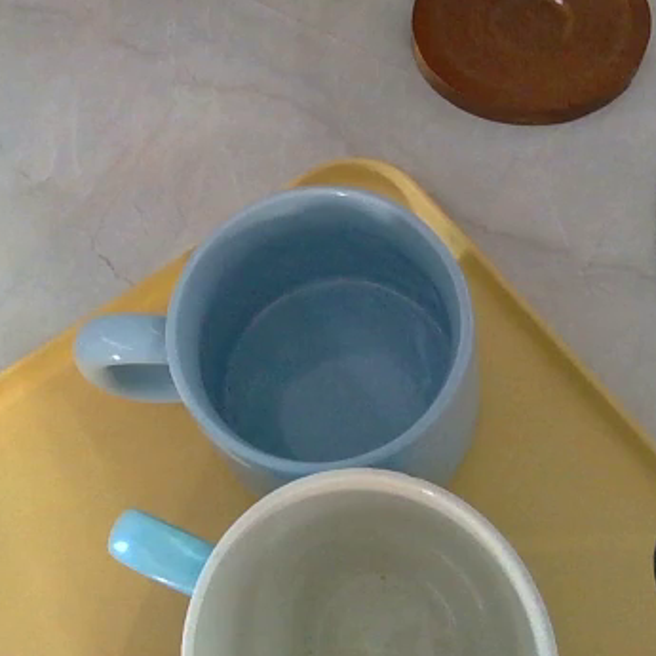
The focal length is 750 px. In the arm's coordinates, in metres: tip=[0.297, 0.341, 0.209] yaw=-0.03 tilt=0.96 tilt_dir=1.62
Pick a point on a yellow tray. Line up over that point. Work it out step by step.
Yellow tray: pixel (19, 474)
Spot straight below the gripper: (355, 611)
Error right in the picture ≈ -0.134 m
Error up in the picture ≈ 0.052 m
Picture right, in the arm's axes = (cos(yaw), sin(yaw)) = (cos(-0.03), sin(-0.03)) = (1.000, -0.030)
Picture up, in the arm's axes = (-sin(yaw), cos(yaw)) = (0.030, 1.000)
Move = error right · picture right + error up · picture up = -0.134 · (1.000, -0.030) + 0.052 · (0.030, 1.000) = (-0.132, 0.056) m
Target = tip + move = (0.297, 0.341) + (-0.132, 0.056) = (0.165, 0.397) m
Length of the move = √((-0.132)² + 0.056²) = 0.143 m
Lined up to begin with (within 0.02 m)? 0.143 ≥ 0.02, so no
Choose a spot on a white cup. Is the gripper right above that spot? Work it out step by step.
White cup: pixel (362, 588)
Spot straight below the gripper: (355, 611)
Error right in the picture ≈ 0.003 m
Error up in the picture ≈ 0.007 m
Picture right, in the arm's axes = (cos(yaw), sin(yaw)) = (cos(-0.03), sin(-0.03)) = (1.000, -0.030)
Picture up, in the arm's axes = (-sin(yaw), cos(yaw)) = (0.030, 1.000)
Move = error right · picture right + error up · picture up = 0.003 · (1.000, -0.030) + 0.007 · (0.030, 1.000) = (0.003, 0.007) m
Target = tip + move = (0.297, 0.341) + (0.003, 0.007) = (0.300, 0.348) m
Length of the move = √(0.003² + 0.007²) = 0.008 m
Lined up (within 0.02 m)? 0.008 < 0.02, so yes
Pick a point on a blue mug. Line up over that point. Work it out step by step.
Blue mug: pixel (312, 341)
Spot straight below the gripper: (355, 611)
Error right in the picture ≈ -0.012 m
Error up in the picture ≈ 0.099 m
Picture right, in the arm's axes = (cos(yaw), sin(yaw)) = (cos(-0.03), sin(-0.03)) = (1.000, -0.030)
Picture up, in the arm's axes = (-sin(yaw), cos(yaw)) = (0.030, 1.000)
Move = error right · picture right + error up · picture up = -0.012 · (1.000, -0.030) + 0.099 · (0.030, 1.000) = (-0.009, 0.099) m
Target = tip + move = (0.297, 0.341) + (-0.009, 0.099) = (0.288, 0.440) m
Length of the move = √((-0.009)² + 0.099²) = 0.099 m
Lined up to begin with (within 0.02 m)? 0.099 ≥ 0.02, so no
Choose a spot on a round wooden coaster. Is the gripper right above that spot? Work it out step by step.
Round wooden coaster: pixel (531, 23)
Spot straight below the gripper: (355, 611)
Error right in the picture ≈ 0.098 m
Error up in the picture ≈ 0.251 m
Picture right, in the arm's axes = (cos(yaw), sin(yaw)) = (cos(-0.03), sin(-0.03)) = (1.000, -0.030)
Picture up, in the arm's axes = (-sin(yaw), cos(yaw)) = (0.030, 1.000)
Move = error right · picture right + error up · picture up = 0.098 · (1.000, -0.030) + 0.251 · (0.030, 1.000) = (0.106, 0.248) m
Target = tip + move = (0.297, 0.341) + (0.106, 0.248) = (0.403, 0.589) m
Length of the move = √(0.106² + 0.248²) = 0.270 m
Lined up (within 0.02 m)? 0.270 ≥ 0.02, so no
